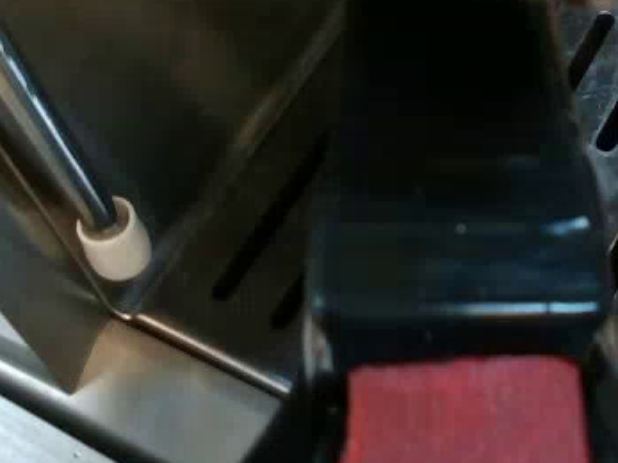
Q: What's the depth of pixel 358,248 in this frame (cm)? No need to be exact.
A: approximately 9 cm
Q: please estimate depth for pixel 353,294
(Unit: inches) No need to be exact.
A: approximately 3 in
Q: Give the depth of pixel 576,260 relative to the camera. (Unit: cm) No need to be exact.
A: approximately 9 cm
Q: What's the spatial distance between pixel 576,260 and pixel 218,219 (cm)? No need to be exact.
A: approximately 18 cm
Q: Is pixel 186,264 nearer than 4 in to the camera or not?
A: no
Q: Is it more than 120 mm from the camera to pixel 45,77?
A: yes
